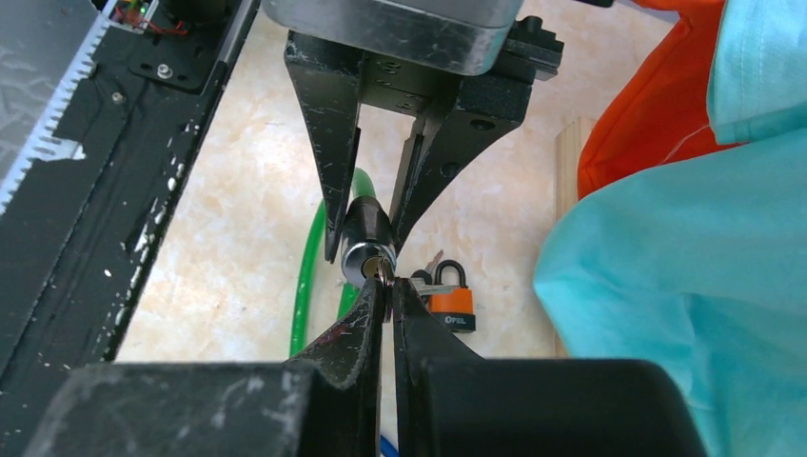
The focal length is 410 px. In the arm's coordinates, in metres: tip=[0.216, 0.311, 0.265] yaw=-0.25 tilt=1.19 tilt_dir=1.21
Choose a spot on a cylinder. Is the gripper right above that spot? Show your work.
Cylinder: at (368, 247)
Spot straight below the gripper: (324, 332)
Offset right in the picture ≈ -0.009 m (measured in the arm's xy plane; from this camera angle, the point appears right of the landing spot)
Offset up in the picture ≈ 0.015 m
Picture right, in the arm's axes = (cos(yaw), sin(yaw)) = (cos(-0.25), sin(-0.25)) = (0.969, -0.247)
Picture up, in the arm's axes = (-sin(yaw), cos(yaw)) = (0.247, 0.969)
Move = offset right × picture right + offset up × picture up = -0.009 × (0.969, -0.247) + 0.015 × (0.247, 0.969) = (-0.005, 0.017) m
Goal = tip + move = (0.216, 0.311) + (-0.005, 0.017) = (0.211, 0.328) m
Distance to move = √((-0.005)² + 0.017²) = 0.018 m
Lined up (within 0.02 m)? 0.018 < 0.02, so yes
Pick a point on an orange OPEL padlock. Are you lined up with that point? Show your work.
Orange OPEL padlock: at (449, 305)
Spot straight below the gripper: (324, 332)
Offset right in the picture ≈ 0.115 m
Offset up in the picture ≈ 0.026 m
Picture right, in the arm's axes = (cos(yaw), sin(yaw)) = (cos(-0.25), sin(-0.25)) = (0.969, -0.247)
Picture up, in the arm's axes = (-sin(yaw), cos(yaw)) = (0.247, 0.969)
Move = offset right × picture right + offset up × picture up = 0.115 × (0.969, -0.247) + 0.026 × (0.247, 0.969) = (0.118, -0.003) m
Goal = tip + move = (0.216, 0.311) + (0.118, -0.003) = (0.334, 0.308) m
Distance to move = √(0.118² + (-0.003)²) = 0.118 m
Lined up (within 0.02 m)? 0.118 ≥ 0.02, so no
